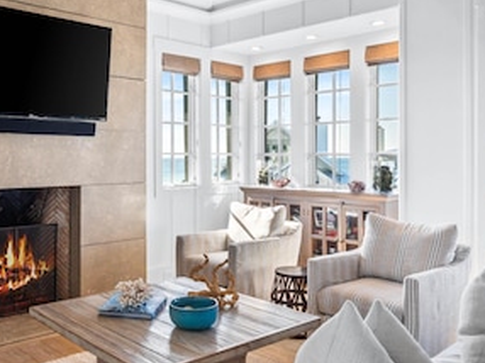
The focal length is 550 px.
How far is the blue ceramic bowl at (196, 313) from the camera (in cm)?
259.8
